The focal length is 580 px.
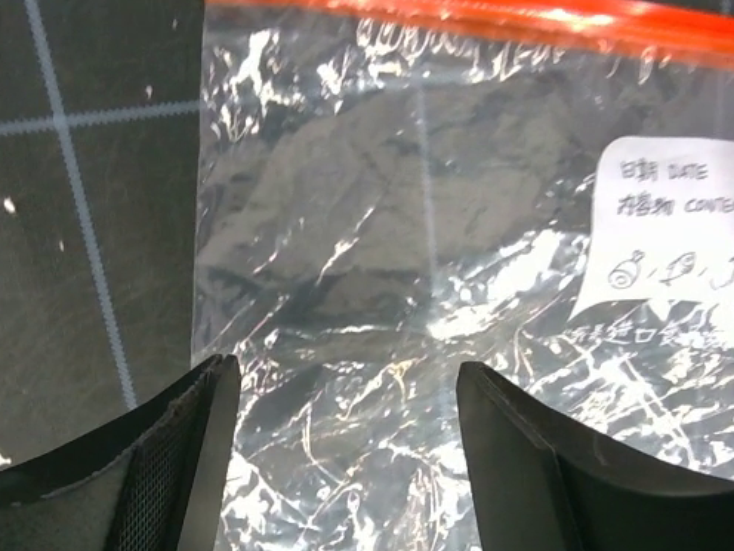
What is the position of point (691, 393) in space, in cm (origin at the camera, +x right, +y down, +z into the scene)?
(13.0, 4.7, 23.1)

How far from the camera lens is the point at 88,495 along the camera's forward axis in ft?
0.22

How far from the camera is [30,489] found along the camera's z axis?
6.9cm

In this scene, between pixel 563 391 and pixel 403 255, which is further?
pixel 563 391

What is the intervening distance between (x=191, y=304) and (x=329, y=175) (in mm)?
59

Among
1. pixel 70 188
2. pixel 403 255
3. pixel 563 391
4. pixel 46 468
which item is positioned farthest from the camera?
pixel 563 391

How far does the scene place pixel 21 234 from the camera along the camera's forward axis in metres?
0.17

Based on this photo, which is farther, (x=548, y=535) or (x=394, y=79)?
(x=394, y=79)

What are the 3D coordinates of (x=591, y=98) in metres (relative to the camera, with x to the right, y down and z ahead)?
(0.074, -0.058, 0.194)

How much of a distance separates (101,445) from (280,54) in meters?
0.12

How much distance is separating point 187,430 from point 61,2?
0.12m

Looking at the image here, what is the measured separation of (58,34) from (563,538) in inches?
6.62

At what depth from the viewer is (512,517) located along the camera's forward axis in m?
0.10

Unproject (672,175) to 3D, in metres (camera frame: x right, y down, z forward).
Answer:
(0.094, -0.031, 0.181)

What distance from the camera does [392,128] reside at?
0.597 ft

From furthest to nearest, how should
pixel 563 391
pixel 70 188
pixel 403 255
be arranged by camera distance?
pixel 563 391 → pixel 403 255 → pixel 70 188

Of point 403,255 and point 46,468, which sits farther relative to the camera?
point 403,255

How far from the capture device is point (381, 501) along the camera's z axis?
21.2cm

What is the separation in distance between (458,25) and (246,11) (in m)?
0.06

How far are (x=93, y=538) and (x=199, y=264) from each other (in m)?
0.12

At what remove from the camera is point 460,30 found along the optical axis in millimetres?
180

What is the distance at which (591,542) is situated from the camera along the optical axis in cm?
6.7

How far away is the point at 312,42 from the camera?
17.1 cm
